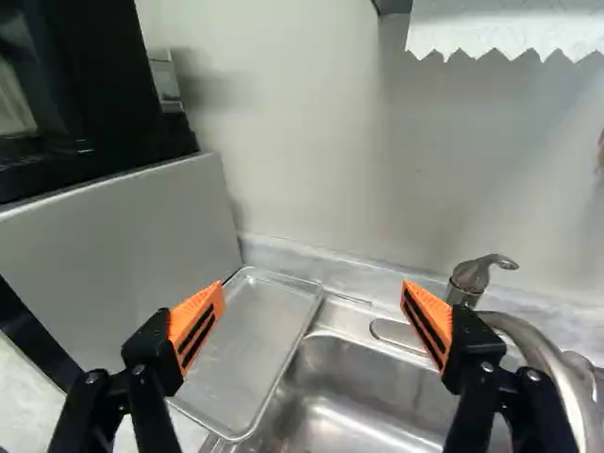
The spot at column 301, row 396 has a depth from the camera of 48.5 centimetres.
Looking through the camera, the spot at column 371, row 16 is about 31.9 centimetres away.
The spot at column 281, row 213 has a depth from the camera of 54.5 centimetres.
The distance of the spot at column 281, row 213 from the spot at column 301, row 396 is about 41.0 centimetres.
Relative to the camera, the spot at column 565, row 218 sits at a depth of 34.6 centimetres.
The spot at column 505, row 383 has a depth from the camera of 9.9 centimetres.
